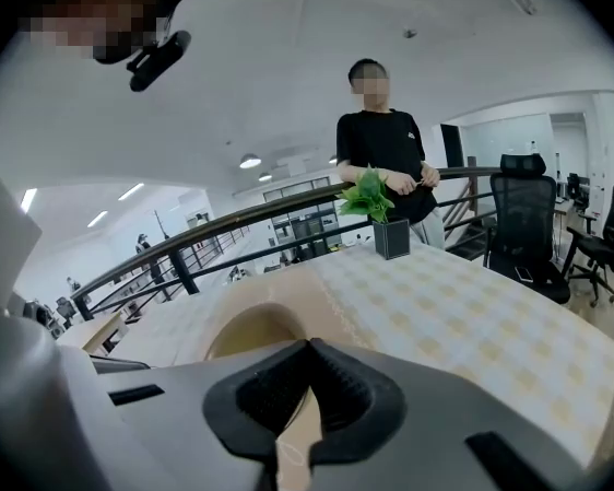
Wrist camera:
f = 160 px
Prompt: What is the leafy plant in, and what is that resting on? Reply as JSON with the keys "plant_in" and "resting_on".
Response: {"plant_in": "dark square pot", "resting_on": "table with a checked cloth"}

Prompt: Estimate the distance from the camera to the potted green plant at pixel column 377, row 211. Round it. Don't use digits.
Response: Thirty-nine centimetres

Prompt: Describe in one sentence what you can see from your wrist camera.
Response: A gripper reaches over a table with a checked cloth in a bright white office, where a person in a black T-shirt stands by a railing.

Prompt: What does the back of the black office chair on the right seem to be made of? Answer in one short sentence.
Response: It seems to be made of mesh fabric.

